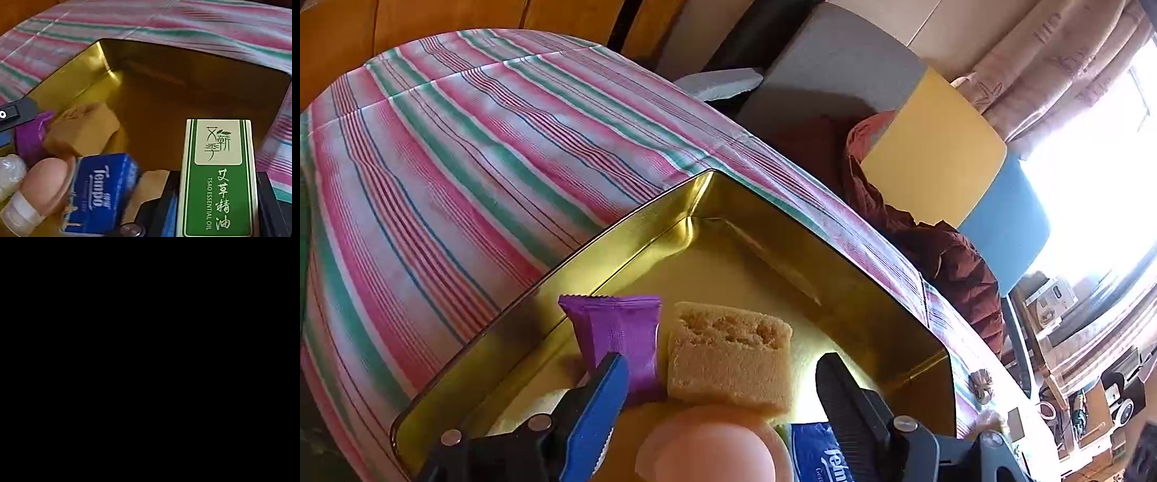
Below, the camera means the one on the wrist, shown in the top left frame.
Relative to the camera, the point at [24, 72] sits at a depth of 19.4 inches.
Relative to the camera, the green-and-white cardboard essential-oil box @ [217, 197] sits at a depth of 3.8 inches.
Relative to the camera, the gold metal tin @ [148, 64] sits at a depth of 13.4 inches.
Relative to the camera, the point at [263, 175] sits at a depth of 4.0 inches.
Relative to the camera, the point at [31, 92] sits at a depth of 12.7 inches.
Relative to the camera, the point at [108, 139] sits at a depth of 11.5 inches.
